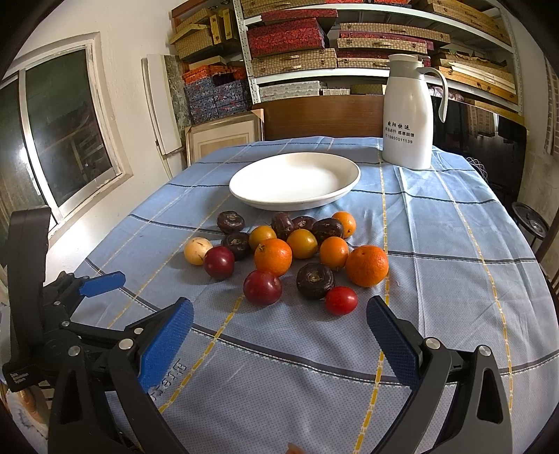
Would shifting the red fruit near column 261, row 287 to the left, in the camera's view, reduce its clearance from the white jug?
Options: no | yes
no
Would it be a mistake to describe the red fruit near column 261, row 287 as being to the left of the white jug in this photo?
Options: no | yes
no
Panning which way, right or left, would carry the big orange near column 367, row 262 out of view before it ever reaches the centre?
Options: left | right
left
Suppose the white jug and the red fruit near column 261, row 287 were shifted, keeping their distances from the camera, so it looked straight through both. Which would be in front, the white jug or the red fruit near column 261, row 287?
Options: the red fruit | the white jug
the red fruit
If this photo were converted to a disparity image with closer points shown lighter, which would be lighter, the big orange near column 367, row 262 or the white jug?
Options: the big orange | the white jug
the big orange
